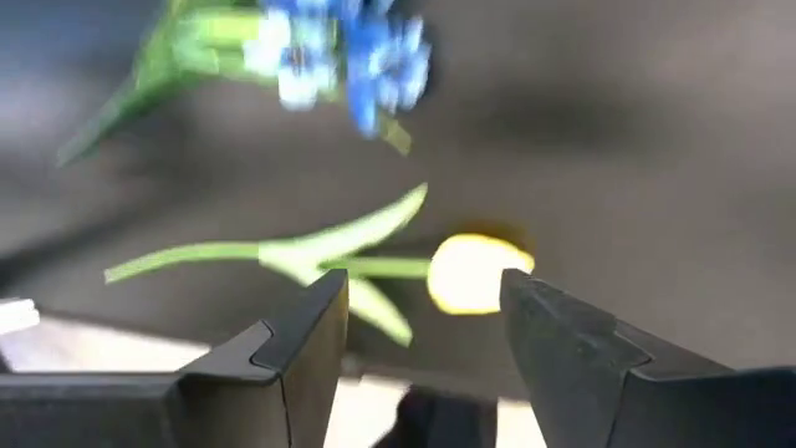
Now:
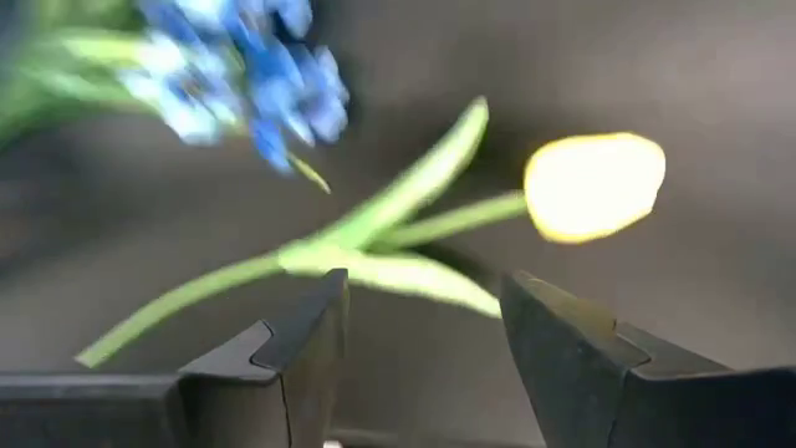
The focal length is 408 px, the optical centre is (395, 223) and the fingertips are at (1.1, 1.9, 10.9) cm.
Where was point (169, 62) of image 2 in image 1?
[282, 34]
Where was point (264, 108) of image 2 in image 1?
[360, 75]
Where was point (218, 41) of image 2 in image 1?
[323, 14]
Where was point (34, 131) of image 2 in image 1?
[159, 100]
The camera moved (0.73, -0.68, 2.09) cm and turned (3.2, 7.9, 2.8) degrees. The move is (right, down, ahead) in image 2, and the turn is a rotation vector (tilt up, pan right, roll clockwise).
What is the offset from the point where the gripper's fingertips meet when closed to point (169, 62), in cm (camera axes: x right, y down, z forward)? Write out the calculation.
Match in image 1: (282, 34)
Lens distortion: small
Without the rotation = (282, 34) rotated by (-3.2, -7.9, -2.8) degrees = (213, 60)
Parallax in x = 213 − 169 = 44 px
Pixels from centre = 213 − 395 = -182 px
Depth = (focal length × move right − pixels from centre × move ahead) / parallax = (408 × 0.73 − (-182) × 2.09) / 44 = (297.84 − (-380.38)) / 44 = 678.22 / 44 = 15.4 cm
Right of the camera ≈ -8.7 cm
Down from the camera ≈ -6.2 cm
From the fingertips = (right, down, depth) − fingertips = (-8.7, -6.2, 15.4) − (1.1, 1.9, 10.9) = (-9.8, -8.1, 4.5) cm
Would closing now pinch that exact spot? no
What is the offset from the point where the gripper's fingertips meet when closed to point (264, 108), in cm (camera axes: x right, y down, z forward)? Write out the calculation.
Match in image 1: (360, 75)
Lens distortion: small
Without the rotation = (360, 75) rotated by (-3.2, -7.9, -2.8) degrees = (297, 101)
Parallax in x = 297 − 264 = 33 px
Pixels from centre = 297 − 395 = -98 px
Depth = (focal length × move right − pixels from centre × move ahead) / parallax = (408 × 0.73 − (-98) × 2.09) / 33 = (297.84 − (-204.82)) / 33 = 502.66 / 33 = 15.2 cm
Right of the camera = (x − centre x) × depth / focal length = (264 − 395) × 15.2 / 408 = -4.9 cm
Down from the camera = (y − centre y) × depth / focal length = (108 − 223) × 15.2 / 408 = -4.3 cm
From the fingertips = (right, down, depth) − fingertips = (-4.9, -4.3, 15.2) − (1.1, 1.9, 10.9) = (-6.0, -6.2, 4.3) cm
Would closing now pinch that exact spot? no
